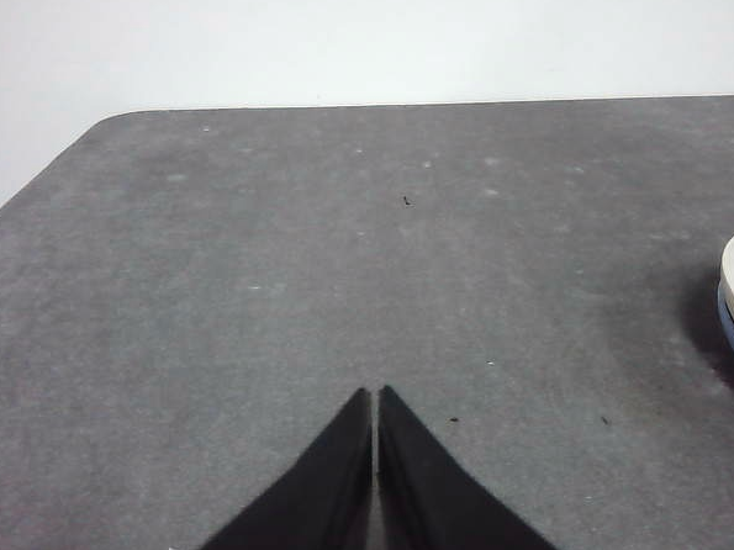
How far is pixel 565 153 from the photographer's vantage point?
1.845ft

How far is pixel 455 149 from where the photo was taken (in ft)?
1.889

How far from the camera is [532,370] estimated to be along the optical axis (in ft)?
0.985

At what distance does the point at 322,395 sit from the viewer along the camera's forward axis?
288 mm

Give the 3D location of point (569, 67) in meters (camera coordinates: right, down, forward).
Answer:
(0.252, -0.259, 0.694)

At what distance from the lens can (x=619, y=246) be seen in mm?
409

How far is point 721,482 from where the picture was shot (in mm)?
240

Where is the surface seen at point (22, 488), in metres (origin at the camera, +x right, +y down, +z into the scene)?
(-0.148, 0.092, 0.245)

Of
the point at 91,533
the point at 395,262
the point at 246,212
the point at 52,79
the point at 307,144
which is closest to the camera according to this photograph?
the point at 91,533

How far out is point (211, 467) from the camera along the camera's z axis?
0.252 metres

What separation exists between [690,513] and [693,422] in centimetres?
5.4

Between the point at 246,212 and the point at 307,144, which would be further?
the point at 307,144

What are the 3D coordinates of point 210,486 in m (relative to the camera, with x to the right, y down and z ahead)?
(-0.067, 0.091, 0.244)

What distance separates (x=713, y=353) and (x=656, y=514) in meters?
0.122

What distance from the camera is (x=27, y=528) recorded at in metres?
0.229

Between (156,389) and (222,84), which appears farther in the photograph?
(222,84)

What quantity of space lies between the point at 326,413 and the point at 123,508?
3.74 inches

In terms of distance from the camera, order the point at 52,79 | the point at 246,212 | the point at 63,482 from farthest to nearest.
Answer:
1. the point at 52,79
2. the point at 246,212
3. the point at 63,482

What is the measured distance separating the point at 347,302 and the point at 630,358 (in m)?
0.167

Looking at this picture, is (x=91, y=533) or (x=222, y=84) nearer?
(x=91, y=533)

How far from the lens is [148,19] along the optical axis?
2.090ft

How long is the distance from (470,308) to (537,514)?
0.141 metres

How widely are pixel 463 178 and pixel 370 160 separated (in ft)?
0.315
